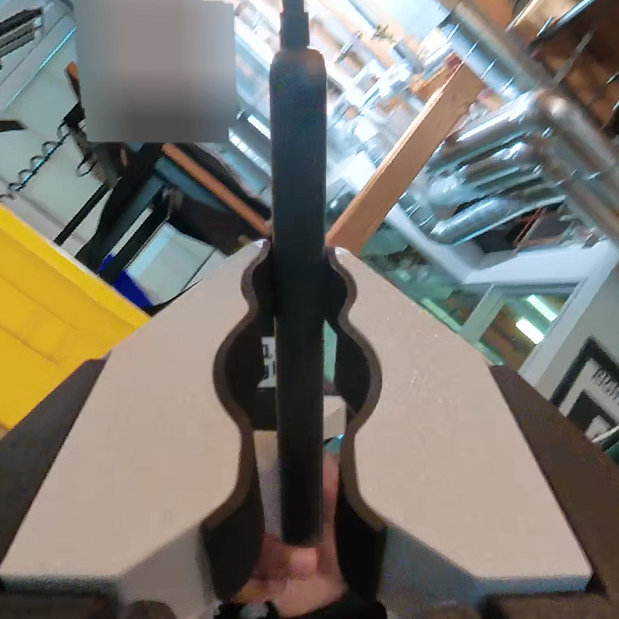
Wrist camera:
I want to know how far the spot at pixel <131, 250> is from the camera.
Answer:
approx. 277.2cm
How much distance separates the camera from the spot at pixel <306, 592>?
Answer:
approx. 27.8cm
From where this photo was taken, how far away is the spot at pixel <505, 37>?
Answer:
approx. 281.2cm
Depth reading at the spot at pixel <35, 494>?
Answer:
approx. 7.3cm
Give me the range from the camera to the spot at pixel <144, 349>.
Answer:
approx. 9.7cm
depth of the spot at pixel <313, 294>
Answer:
approx. 12.8cm
Estimate the true distance between the spot at pixel <306, 592> and the spot at pixel <144, 349>.
Answer:
approx. 22.2cm
How far into the scene is the spot at pixel <552, 542>, counting from the camera?
Answer:
approx. 6.8cm
